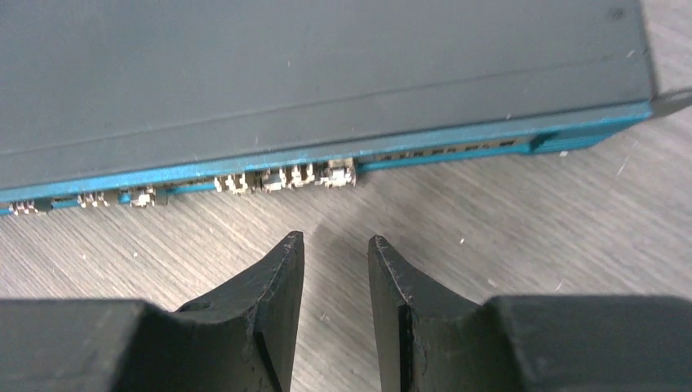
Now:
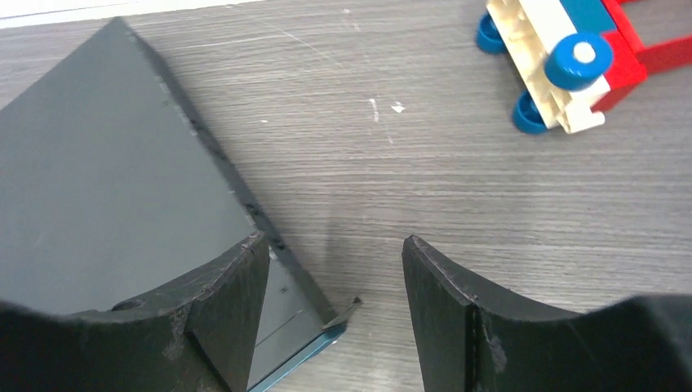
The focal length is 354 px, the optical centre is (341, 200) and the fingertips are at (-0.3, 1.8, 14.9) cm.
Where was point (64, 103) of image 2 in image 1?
out of view
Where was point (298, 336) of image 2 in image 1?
[610, 83]
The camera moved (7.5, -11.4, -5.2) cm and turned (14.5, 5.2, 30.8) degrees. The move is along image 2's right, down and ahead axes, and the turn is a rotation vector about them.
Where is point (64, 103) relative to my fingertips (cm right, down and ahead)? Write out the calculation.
In image 1: out of view, so can't triangulate
Depth ≈ 26.1 cm
Right of the camera ≈ -20.8 cm
Down from the camera ≈ -7.3 cm
Offset = (right, down, depth) - fingertips = (-20.8, -7.3, 26.1) - (-0.3, 1.8, 14.9) = (-20.5, -9.1, 11.2) cm
Would closing now pinch that exact spot? no
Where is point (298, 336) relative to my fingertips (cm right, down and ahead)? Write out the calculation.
In image 1: (610, 83)
Lens distortion: small
Without the rotation = (610, 83) rotated by (-14.5, -5.2, -30.8) degrees = (483, 81)
Shift in y = 81 - 336 = -255 px
Pixels from centre = 81 - 200 = -119 px
Depth = (focal length × move down - pixels from centre × move ahead) / shift = (354 × (-11.4) - (-119) × (-5.2)) / (-255) = (-4035.6 - 618.8) / (-255) = -4654.4 / (-255) = 18.3 cm
Right of the camera = (x - centre x) × depth / focal length = (298 - 341) × 18.3 / 354 = -2.2 cm
Down from the camera = (y - centre y) × depth / focal length = (336 - 200) × 18.3 / 354 = 7.0 cm
Offset = (right, down, depth) - fingertips = (-2.2, 7.0, 18.3) - (-0.3, 1.8, 14.9) = (-1.9, 5.2, 3.4) cm
Would closing now pinch that exact spot? no
